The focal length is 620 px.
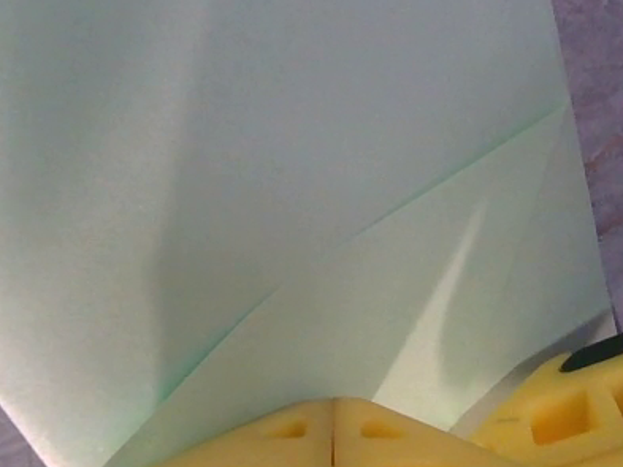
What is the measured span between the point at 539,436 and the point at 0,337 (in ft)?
0.28

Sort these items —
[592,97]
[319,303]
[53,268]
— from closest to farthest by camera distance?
[53,268] → [319,303] → [592,97]

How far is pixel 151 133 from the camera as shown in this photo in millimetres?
72

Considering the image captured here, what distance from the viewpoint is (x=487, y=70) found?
97 mm

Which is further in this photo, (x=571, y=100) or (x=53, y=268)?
(x=571, y=100)

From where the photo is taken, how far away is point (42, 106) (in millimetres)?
65

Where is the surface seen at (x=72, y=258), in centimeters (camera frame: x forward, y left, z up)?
(7.1, 2.7, -0.3)

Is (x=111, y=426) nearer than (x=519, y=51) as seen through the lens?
Yes

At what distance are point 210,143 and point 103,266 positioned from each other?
0.063 feet

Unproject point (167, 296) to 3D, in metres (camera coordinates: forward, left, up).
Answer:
(0.077, 0.018, -0.008)

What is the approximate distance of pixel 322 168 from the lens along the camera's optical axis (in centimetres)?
8.5

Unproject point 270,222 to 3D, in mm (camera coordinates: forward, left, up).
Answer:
(83, 5, 2)

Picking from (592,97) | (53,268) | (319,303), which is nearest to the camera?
(53,268)

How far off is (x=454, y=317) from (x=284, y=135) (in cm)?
4.5

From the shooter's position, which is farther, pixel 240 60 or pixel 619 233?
pixel 619 233

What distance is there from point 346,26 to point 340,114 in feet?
0.04

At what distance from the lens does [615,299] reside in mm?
130

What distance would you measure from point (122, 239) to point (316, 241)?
2.7cm

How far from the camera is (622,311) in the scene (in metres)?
0.13

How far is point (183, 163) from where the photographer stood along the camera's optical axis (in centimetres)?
7.5

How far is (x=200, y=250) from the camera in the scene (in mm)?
78

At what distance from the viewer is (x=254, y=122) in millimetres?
79

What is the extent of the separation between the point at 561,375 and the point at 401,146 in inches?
1.95
